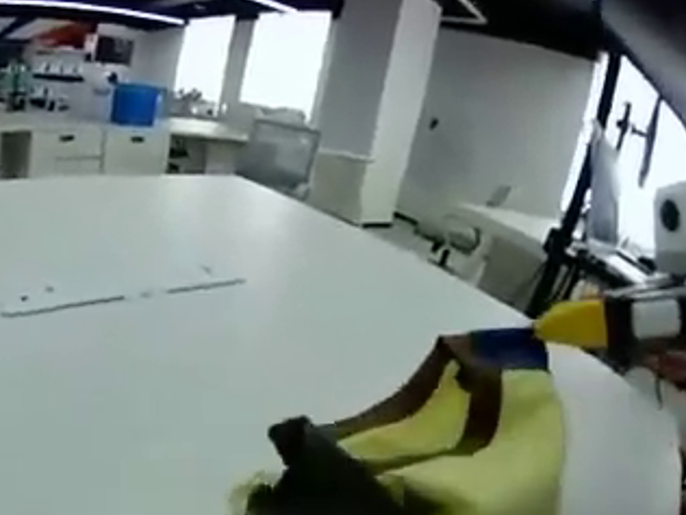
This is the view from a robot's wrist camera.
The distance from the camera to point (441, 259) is 11 feet.
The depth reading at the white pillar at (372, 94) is 14 feet.
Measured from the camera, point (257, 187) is 4 feet away.
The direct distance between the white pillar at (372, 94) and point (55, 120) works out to 10 feet.
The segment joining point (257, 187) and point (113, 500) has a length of 3 feet.
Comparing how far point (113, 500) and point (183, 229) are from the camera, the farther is point (183, 229).
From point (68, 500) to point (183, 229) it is 2 feet.
